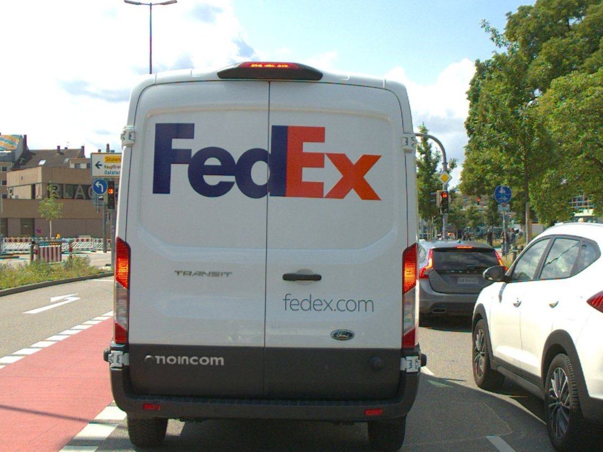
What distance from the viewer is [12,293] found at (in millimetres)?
19676

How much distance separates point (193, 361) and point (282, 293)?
69 cm

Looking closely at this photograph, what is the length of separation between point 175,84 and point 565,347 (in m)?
3.51

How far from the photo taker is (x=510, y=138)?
2011 centimetres

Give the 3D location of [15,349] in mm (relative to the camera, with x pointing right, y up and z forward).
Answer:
(-3700, -1526, 10809)

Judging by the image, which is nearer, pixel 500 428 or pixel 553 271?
pixel 500 428

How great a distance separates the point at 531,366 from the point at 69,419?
3.92m

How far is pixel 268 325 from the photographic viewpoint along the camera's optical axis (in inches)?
200

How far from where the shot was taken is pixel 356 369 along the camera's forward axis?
200 inches

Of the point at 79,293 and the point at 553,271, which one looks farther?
the point at 79,293

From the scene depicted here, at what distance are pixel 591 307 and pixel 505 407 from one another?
7.22 ft

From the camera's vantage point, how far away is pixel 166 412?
16.5 feet

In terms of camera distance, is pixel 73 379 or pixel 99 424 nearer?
pixel 99 424

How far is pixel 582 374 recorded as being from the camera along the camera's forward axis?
591 centimetres

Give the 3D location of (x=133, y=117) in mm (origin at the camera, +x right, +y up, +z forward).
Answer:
(-1047, 647, 5248)

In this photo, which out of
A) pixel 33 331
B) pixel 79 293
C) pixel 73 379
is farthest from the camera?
pixel 79 293

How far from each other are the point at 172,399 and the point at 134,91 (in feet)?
6.00

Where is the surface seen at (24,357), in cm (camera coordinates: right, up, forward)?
(-340, -154, 1027)

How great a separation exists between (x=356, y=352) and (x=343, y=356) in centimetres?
8

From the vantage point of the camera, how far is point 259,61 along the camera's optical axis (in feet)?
17.0

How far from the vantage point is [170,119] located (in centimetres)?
528

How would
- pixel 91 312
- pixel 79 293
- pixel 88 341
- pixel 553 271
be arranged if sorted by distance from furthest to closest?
pixel 79 293 > pixel 91 312 > pixel 88 341 > pixel 553 271

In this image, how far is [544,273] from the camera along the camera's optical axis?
7.19m
